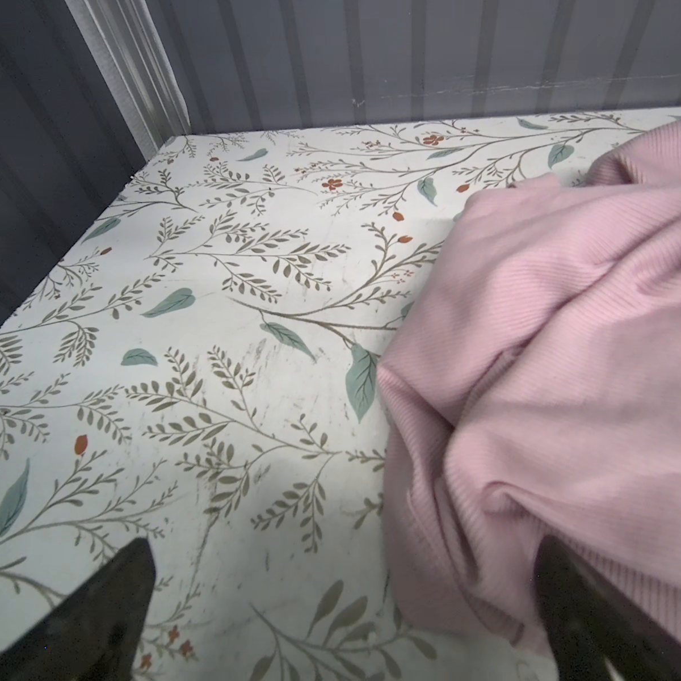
Required end-effector translation to the dusty-pink cloth at pixel [632, 372]? A rough figure will do. Answer in a sentence. The gripper-frame move from the fingertips to the dusty-pink cloth at pixel [632, 372] is 8 centimeters to the right, 3 centimeters up and 3 centimeters forward.
